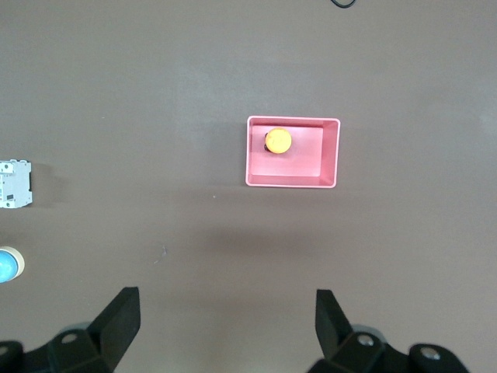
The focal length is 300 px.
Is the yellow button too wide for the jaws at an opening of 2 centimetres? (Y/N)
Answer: Y
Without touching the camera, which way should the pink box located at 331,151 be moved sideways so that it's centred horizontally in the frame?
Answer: left
